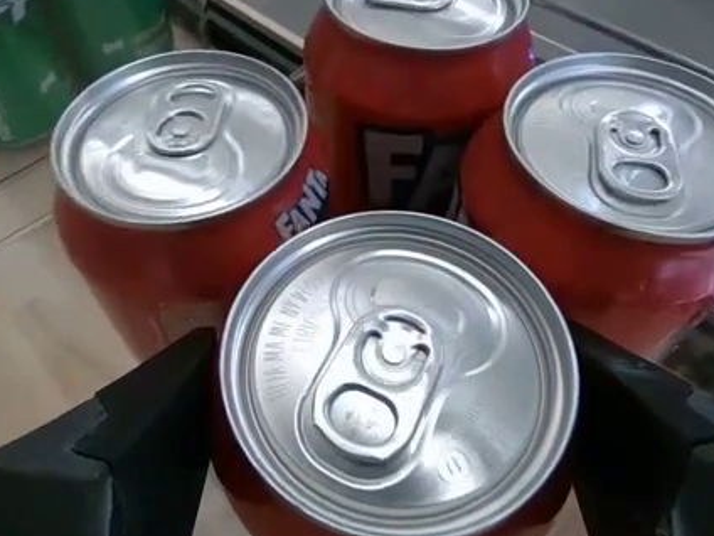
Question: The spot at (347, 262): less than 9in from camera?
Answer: yes

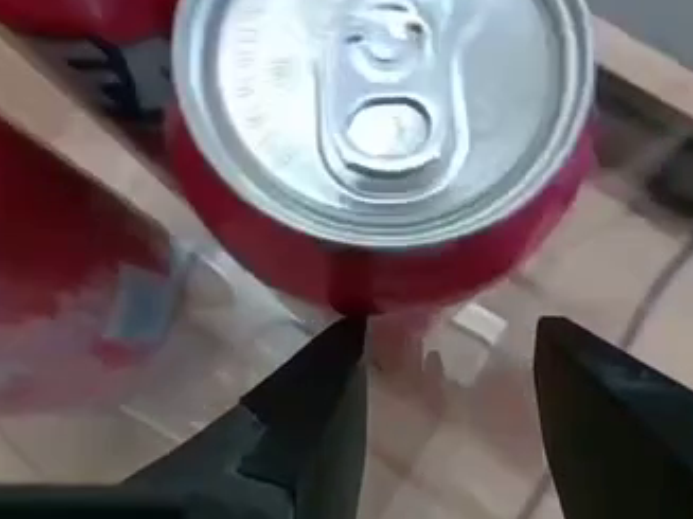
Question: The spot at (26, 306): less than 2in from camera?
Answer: no

